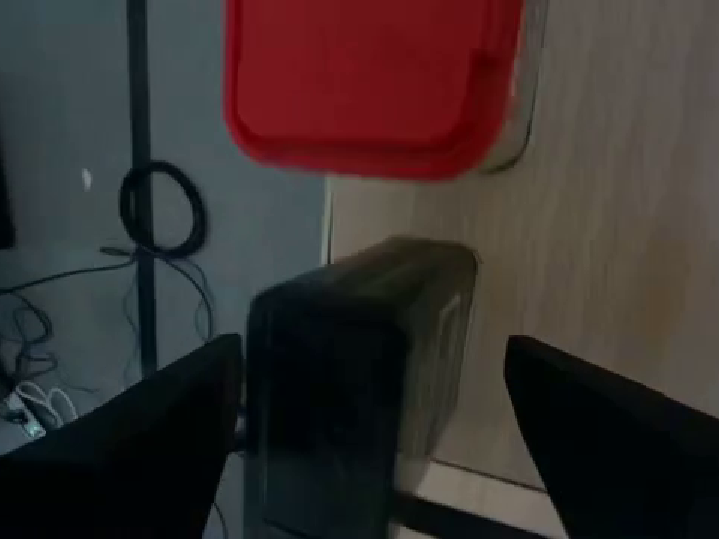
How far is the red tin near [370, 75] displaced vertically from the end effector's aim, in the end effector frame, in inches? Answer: 2.3 inches up
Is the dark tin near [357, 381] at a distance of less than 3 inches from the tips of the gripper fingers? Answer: yes
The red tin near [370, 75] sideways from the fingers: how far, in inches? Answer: 0.2 inches to the left
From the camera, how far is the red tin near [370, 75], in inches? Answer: 2.6 inches
